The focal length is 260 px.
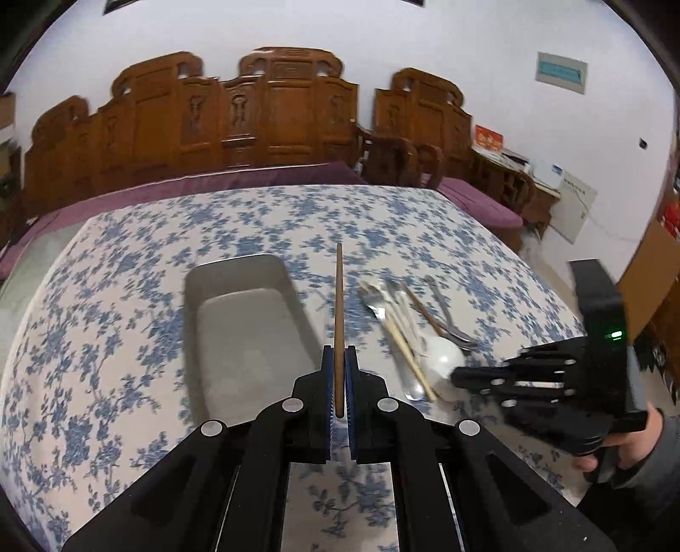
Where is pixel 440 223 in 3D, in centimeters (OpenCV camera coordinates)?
(24.1, -15.6, 58.3)

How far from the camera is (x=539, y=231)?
4.705 ft

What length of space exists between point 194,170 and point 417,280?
1163mm

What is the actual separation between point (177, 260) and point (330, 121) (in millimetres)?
1119

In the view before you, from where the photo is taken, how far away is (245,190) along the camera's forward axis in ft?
1.96

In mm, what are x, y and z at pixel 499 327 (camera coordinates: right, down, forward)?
(243, 58, 341)

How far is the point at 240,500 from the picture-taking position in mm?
39

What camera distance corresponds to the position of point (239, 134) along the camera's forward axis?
1.01 m

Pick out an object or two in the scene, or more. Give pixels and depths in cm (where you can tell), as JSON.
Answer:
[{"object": "grey metal tray", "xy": [242, 323], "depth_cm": 29.1}, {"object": "purple cushioned bench", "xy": [480, 200], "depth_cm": 111.5}, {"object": "metal fork", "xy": [374, 304], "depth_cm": 33.5}, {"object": "brown wooden chopstick", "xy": [339, 306]}]

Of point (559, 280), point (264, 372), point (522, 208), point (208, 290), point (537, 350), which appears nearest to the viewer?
point (537, 350)

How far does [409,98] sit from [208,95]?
3.483ft

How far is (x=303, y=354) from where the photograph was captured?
27.3 cm

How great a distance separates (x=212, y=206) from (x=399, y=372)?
51.1 cm

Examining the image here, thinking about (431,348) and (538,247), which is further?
(538,247)

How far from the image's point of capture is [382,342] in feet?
0.98

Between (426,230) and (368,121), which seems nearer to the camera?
(426,230)

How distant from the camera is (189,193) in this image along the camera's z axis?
83.3 cm

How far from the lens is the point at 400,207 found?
618 mm
